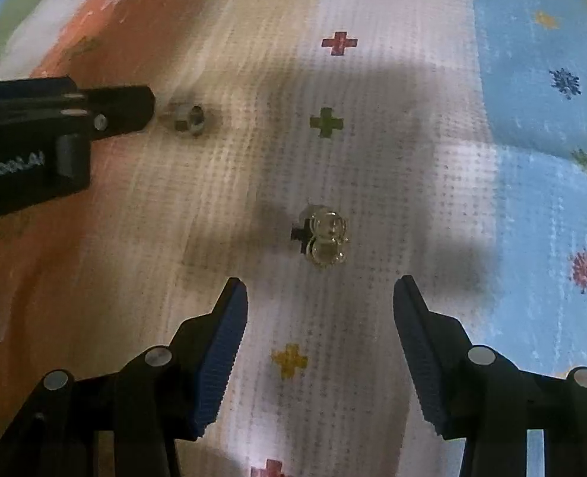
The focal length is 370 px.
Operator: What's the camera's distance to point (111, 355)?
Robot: ~16.2 cm
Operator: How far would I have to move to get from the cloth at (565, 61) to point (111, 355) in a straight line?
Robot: ~31.7 cm
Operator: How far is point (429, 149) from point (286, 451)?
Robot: ~15.5 cm
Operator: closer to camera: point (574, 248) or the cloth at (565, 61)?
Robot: Point (574, 248)
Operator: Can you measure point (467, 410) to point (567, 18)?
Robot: ~28.0 cm
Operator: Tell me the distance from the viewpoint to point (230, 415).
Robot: ~15.0 cm
